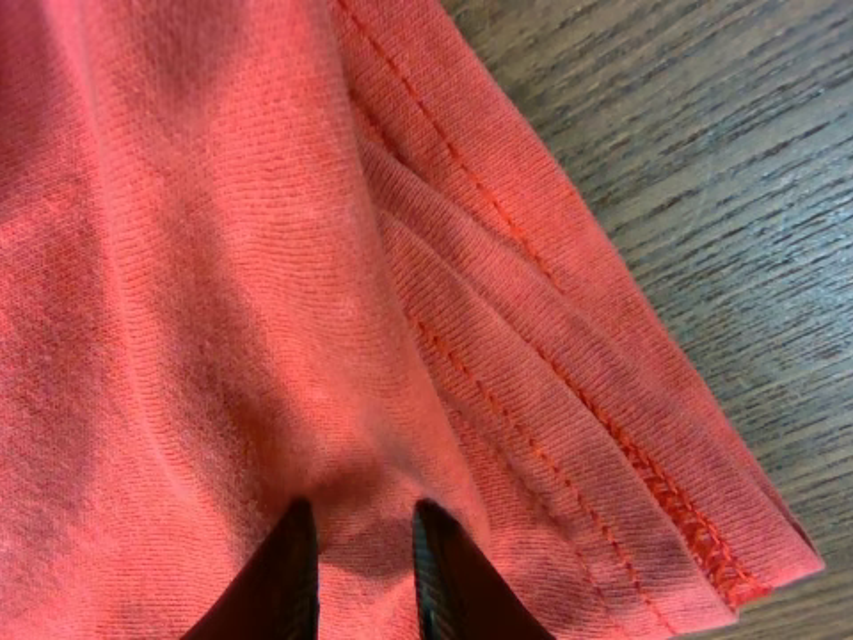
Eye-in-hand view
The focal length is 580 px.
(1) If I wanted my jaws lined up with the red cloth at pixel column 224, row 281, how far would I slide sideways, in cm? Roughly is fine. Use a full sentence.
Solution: In the left-right direction, the red cloth at pixel column 224, row 281 is displaced from the claw by 2cm to the left.
